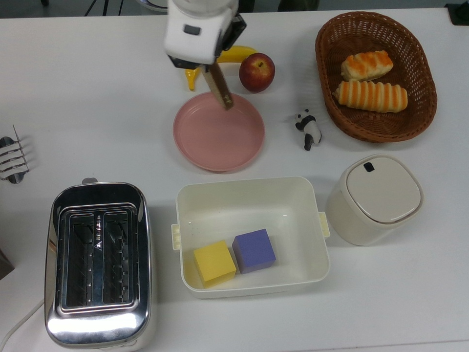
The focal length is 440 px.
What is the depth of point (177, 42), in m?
0.537
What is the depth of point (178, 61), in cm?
65.7
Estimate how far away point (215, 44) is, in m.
0.536
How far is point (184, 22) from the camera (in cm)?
53.3
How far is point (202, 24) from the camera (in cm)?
53.0
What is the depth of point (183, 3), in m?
0.510
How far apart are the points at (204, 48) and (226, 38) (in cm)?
9.5
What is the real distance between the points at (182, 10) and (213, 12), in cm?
3.7
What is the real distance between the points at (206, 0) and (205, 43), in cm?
5.2
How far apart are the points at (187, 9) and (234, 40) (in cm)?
19.0
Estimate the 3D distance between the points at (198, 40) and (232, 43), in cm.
17.8
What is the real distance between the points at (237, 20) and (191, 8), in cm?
16.9
